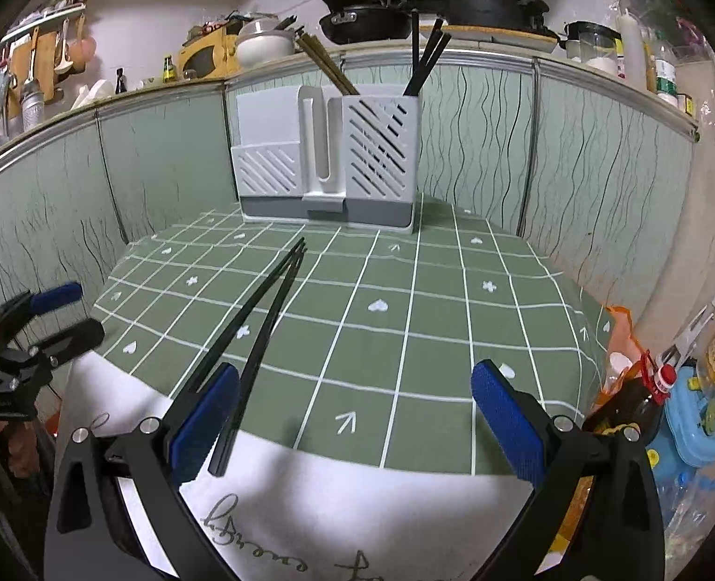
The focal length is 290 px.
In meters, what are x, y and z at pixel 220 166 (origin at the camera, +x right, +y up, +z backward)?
(-0.464, 0.422, -0.832)

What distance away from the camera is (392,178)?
0.302 metres

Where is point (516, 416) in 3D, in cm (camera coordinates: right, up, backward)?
(5.0, -4.0, -7.4)

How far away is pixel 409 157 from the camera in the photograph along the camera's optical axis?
284 millimetres

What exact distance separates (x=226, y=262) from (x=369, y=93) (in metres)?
0.279

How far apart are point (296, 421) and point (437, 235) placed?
0.268 meters

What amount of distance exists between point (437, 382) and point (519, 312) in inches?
4.26

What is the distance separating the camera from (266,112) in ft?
0.990

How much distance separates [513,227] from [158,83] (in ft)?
5.044

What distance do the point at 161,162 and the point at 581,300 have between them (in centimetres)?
96.9

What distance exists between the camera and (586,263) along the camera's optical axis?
1.669ft

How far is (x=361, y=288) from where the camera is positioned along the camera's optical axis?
0.248m

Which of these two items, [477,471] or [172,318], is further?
[172,318]

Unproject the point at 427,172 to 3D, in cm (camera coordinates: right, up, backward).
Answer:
(16.3, 27.2, -61.3)

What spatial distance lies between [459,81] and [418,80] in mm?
363

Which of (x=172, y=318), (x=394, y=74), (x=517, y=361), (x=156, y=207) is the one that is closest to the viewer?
(x=517, y=361)

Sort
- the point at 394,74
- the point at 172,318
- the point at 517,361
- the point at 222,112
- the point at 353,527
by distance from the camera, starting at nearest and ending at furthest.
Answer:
the point at 353,527 → the point at 517,361 → the point at 172,318 → the point at 394,74 → the point at 222,112

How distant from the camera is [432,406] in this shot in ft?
0.512

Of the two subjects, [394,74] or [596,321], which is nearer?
[596,321]

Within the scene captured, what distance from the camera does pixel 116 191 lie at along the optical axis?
0.527 meters

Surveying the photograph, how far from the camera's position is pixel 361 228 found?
0.347 m

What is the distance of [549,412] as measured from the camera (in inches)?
5.45

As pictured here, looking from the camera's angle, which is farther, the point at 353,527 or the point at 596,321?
the point at 596,321
